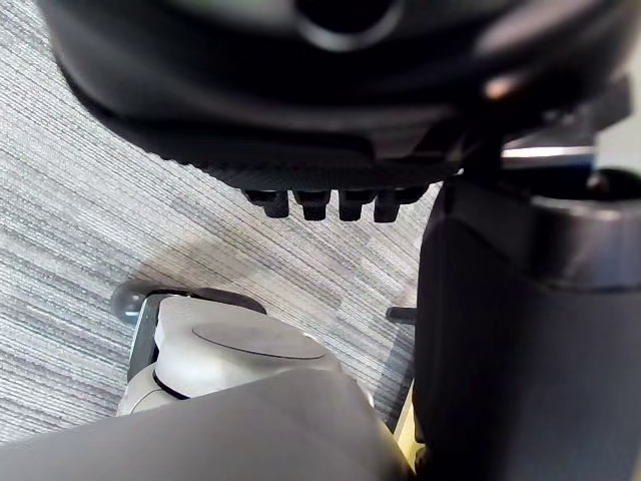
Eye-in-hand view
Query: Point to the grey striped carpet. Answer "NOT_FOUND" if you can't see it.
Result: [109, 199]
